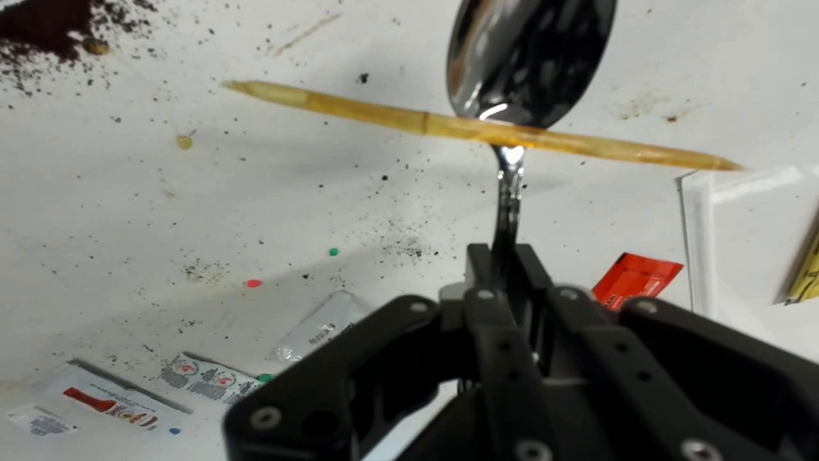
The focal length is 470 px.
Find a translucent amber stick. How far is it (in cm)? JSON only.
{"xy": [427, 123], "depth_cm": 20.4}
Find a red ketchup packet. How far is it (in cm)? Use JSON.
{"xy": [638, 276], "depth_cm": 28.7}
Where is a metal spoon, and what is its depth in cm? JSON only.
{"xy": [527, 43], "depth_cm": 13.0}
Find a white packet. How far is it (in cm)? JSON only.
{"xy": [340, 312], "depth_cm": 27.2}
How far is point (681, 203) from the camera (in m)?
0.25
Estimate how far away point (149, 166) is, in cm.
20.2
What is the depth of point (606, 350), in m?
0.10
